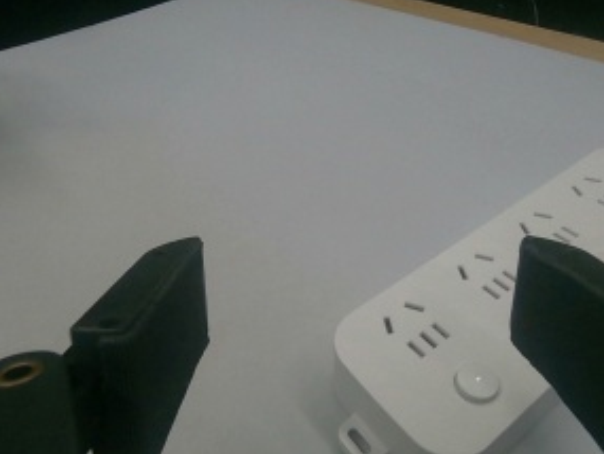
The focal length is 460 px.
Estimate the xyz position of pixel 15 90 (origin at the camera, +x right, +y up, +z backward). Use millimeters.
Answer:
(-267, 128, -435)

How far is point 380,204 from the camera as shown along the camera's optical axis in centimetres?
27.2

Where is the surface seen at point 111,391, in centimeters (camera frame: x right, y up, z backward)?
(-2.7, -2.3, -6.5)

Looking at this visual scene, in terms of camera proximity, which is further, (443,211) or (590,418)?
(443,211)

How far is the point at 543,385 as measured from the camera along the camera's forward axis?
0.487 feet

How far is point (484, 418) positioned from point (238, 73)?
36.6 centimetres

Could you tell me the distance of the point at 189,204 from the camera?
0.288m

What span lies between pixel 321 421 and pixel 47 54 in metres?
0.500

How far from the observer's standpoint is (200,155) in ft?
1.075

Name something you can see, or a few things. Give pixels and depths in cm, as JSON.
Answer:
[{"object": "strip", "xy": [437, 370], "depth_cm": 15.6}]

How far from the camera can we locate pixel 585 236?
19.7cm

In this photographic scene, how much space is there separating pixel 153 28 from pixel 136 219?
344 millimetres

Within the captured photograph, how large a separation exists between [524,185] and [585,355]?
0.219m

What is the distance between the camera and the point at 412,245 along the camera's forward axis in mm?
245

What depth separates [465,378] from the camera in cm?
15.1

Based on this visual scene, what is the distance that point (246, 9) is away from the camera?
56.1 centimetres

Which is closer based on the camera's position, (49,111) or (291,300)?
(291,300)

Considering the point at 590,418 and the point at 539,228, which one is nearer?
the point at 590,418
